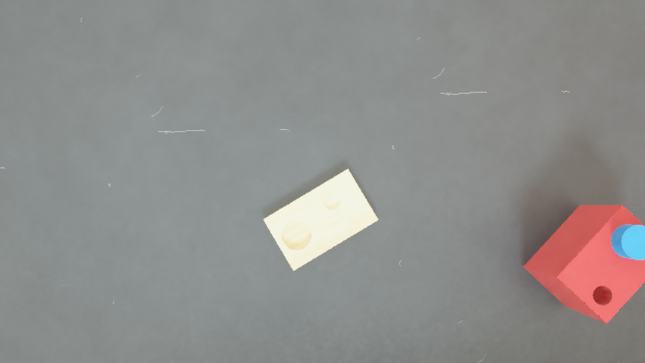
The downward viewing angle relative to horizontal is 87°.
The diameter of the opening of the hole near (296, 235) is 1.1 inches.
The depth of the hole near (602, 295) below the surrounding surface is 0.6 inches.
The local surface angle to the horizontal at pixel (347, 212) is 0°.
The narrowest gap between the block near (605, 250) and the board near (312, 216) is 5.6 inches.
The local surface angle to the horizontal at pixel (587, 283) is 0°.
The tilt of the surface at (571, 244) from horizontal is 90°.
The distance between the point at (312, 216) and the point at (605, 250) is 9.5 inches.
